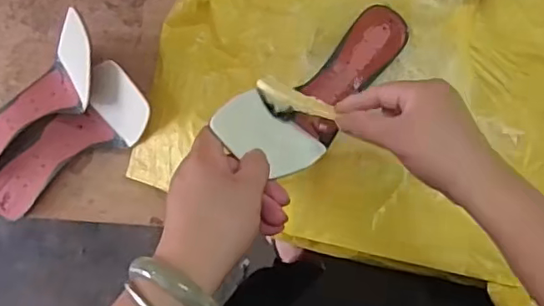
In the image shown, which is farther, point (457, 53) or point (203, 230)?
point (457, 53)

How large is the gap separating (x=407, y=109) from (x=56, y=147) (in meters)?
0.382

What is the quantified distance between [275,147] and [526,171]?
0.242m

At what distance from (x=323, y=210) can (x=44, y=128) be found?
0.301 m

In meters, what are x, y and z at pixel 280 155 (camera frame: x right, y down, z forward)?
(0.008, 0.001, 0.480)

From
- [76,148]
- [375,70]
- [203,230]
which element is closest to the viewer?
[203,230]

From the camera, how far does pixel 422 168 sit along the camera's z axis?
1.287ft

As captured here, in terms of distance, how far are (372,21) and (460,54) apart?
3.59 inches

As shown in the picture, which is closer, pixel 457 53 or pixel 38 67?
pixel 457 53

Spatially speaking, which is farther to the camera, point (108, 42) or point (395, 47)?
point (108, 42)

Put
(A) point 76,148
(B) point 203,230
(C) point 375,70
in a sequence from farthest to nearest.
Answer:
1. (A) point 76,148
2. (C) point 375,70
3. (B) point 203,230

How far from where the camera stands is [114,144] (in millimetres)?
596

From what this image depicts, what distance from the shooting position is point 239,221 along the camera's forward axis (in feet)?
1.232

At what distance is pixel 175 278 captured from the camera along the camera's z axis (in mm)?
358

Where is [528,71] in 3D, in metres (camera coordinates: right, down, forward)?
(0.244, -0.077, 0.517)

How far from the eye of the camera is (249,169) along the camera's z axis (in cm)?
40.7

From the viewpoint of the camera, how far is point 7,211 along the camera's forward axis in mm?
637

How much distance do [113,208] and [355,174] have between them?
0.854 feet

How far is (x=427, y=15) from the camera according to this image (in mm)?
536

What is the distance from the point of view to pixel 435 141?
0.387 metres

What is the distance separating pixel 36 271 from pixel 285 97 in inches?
48.11

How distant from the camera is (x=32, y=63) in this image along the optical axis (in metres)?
0.619

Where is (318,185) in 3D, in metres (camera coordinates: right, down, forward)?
(0.045, 0.030, 0.540)
